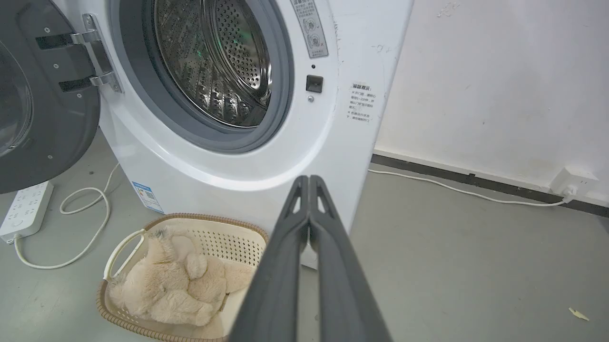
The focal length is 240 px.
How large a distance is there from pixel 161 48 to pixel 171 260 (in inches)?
16.63

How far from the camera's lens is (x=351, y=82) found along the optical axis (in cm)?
28.0

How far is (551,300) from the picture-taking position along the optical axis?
545 millimetres

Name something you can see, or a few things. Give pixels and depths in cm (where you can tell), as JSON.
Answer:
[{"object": "power strip", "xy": [26, 209]}, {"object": "wall socket", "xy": [571, 179]}, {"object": "plain white wall", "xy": [499, 71], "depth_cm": 63.9}]

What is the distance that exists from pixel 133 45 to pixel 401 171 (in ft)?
2.97

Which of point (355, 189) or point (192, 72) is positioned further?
point (192, 72)

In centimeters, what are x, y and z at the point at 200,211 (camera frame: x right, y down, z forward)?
(-26.4, 11.3, 60.0)

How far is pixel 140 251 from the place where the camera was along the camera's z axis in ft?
1.63

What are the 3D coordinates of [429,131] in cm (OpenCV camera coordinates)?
(45.0, -13.0, 81.2)

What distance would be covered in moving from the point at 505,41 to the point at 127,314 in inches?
41.74

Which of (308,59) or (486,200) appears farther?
(486,200)

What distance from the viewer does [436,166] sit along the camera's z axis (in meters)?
0.87

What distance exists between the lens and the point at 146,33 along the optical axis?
1.407 ft

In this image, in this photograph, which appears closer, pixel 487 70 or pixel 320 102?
pixel 320 102

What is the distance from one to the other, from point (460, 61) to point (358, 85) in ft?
1.93

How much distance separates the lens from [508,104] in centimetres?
67.8

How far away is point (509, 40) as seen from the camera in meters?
0.59

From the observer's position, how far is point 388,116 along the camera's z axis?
832 mm
